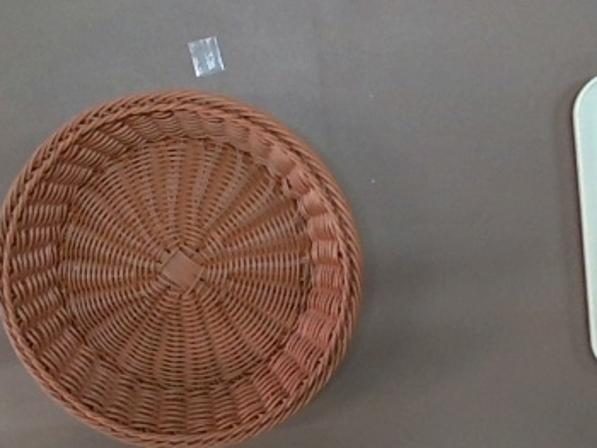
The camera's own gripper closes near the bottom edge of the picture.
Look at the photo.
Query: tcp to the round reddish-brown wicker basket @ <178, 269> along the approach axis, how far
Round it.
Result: roughly 40 centimeters
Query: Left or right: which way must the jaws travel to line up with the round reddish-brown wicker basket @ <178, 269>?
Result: left
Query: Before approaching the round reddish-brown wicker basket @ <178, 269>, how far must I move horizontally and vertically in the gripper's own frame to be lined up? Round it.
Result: left by 7 centimeters, down by 5 centimeters
